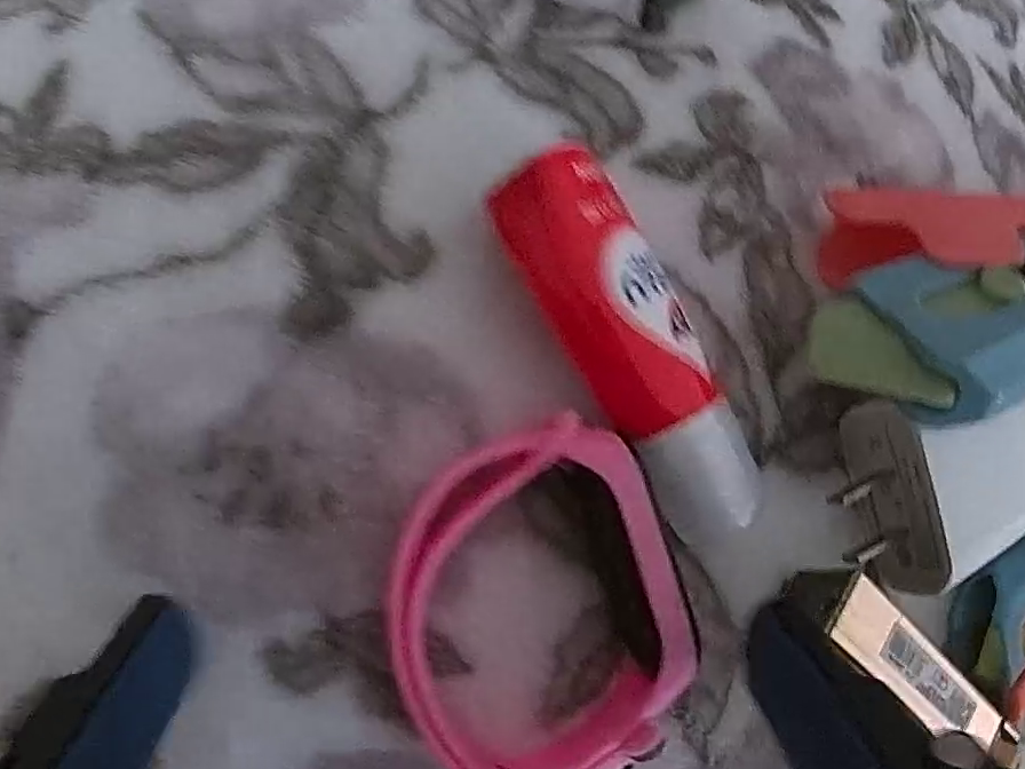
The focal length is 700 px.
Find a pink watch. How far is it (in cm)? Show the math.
Pixel: (614, 729)
Opposite edges: (392, 665), (673, 567)
Size in the image = √((673 − 392)² + (665 − 567)²) = 298 px
Physical size ≈ 4.7 cm
Depth = focal length × physical size / size in the image = 700 × 4.7 / 298 = 11.0 cm
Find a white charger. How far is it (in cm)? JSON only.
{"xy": [938, 497], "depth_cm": 11.1}
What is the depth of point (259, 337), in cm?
12.3
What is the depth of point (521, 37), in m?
0.14
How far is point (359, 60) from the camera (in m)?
0.14
